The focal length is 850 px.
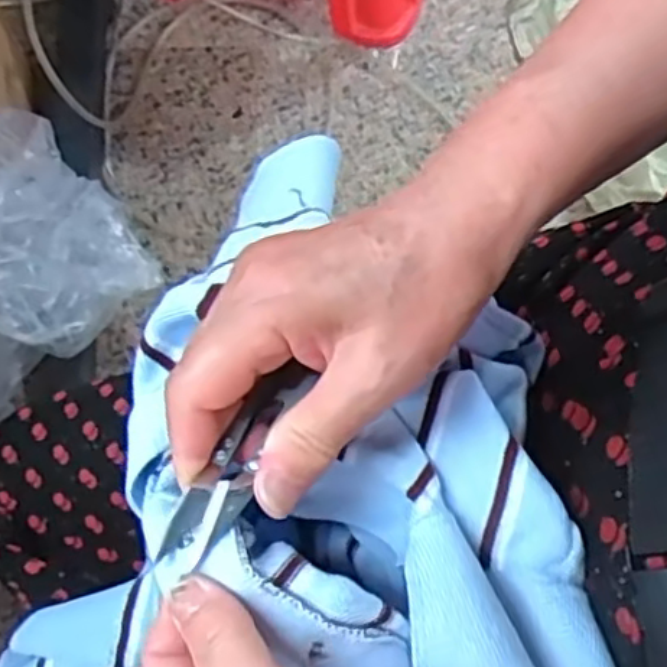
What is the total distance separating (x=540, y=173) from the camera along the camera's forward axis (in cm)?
26.2

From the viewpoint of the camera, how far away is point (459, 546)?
27.3cm

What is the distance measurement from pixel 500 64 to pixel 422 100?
0.132 m

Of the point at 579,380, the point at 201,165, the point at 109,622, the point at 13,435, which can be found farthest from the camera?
the point at 201,165

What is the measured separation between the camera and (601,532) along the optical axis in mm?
285

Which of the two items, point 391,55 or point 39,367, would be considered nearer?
point 39,367

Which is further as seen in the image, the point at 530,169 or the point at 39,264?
the point at 39,264

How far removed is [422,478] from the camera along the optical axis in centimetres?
28.5

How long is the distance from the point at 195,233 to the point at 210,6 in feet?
1.182

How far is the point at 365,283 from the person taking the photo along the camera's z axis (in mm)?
242

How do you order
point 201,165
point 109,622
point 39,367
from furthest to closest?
1. point 201,165
2. point 39,367
3. point 109,622

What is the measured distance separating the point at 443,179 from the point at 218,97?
1.025 metres

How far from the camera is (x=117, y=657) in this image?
0.414 m

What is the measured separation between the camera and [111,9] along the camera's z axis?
126.1 centimetres

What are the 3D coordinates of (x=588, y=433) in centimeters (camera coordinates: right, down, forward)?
(9.3, 3.6, 30.3)

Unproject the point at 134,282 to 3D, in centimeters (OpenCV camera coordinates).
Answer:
(-22.6, -5.7, 99.3)

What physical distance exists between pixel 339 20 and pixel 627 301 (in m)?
1.001

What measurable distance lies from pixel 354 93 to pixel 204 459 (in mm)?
1032

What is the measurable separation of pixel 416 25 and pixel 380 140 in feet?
0.637

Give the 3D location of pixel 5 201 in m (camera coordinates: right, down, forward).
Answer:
(-0.341, -0.136, 0.920)

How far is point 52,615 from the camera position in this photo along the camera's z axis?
0.437 meters

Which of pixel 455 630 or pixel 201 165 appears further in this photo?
pixel 201 165

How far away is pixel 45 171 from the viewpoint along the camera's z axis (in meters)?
0.966
